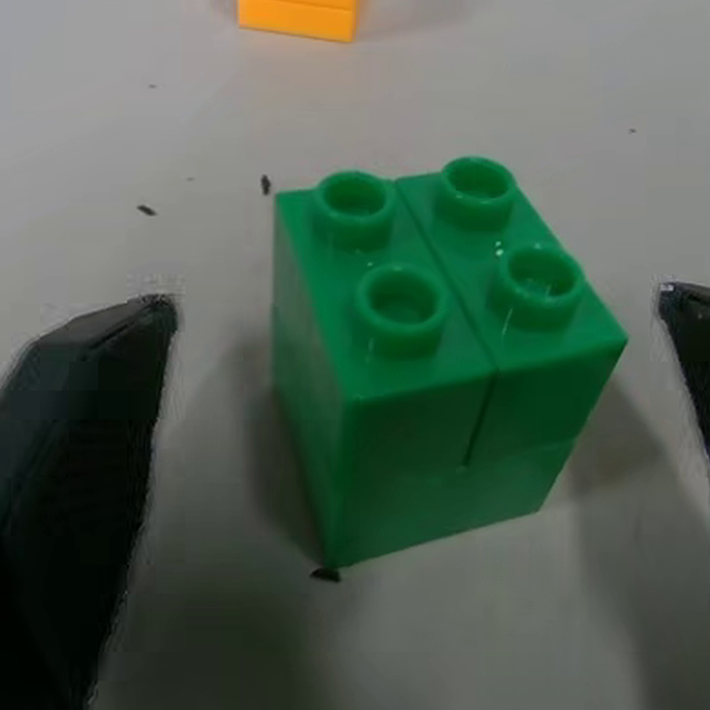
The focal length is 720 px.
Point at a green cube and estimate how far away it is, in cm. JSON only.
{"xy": [440, 355], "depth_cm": 8.1}
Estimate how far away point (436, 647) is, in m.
0.090
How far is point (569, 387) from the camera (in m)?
0.086
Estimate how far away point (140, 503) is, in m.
0.082
